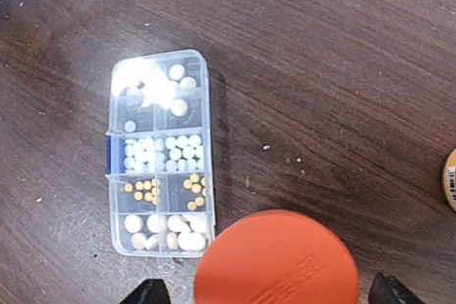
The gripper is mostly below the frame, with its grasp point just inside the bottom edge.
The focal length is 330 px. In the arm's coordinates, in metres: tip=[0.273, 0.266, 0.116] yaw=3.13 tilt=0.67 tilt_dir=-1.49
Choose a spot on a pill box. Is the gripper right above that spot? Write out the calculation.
Pill box: at (160, 175)
Going straight down, the gripper lands at: (269, 297)
Error right in the picture: about -0.077 m
Error up in the picture: about 0.048 m
Picture right, in the arm's axes = (cos(yaw), sin(yaw)) = (cos(3.13), sin(3.13)) = (-1.000, 0.012)
Picture up, in the arm's axes = (-sin(yaw), cos(yaw)) = (-0.012, -1.000)
Move = error right * picture right + error up * picture up = -0.077 * (-1.000, 0.012) + 0.048 * (-0.012, -1.000) = (0.076, -0.049) m
Target = tip + move = (0.273, 0.266) + (0.076, -0.049) = (0.349, 0.217) m
Distance to move = sqrt(0.076^2 + (-0.049)^2) = 0.090 m
Lined up (within 0.02 m)? 0.090 >= 0.02, so no
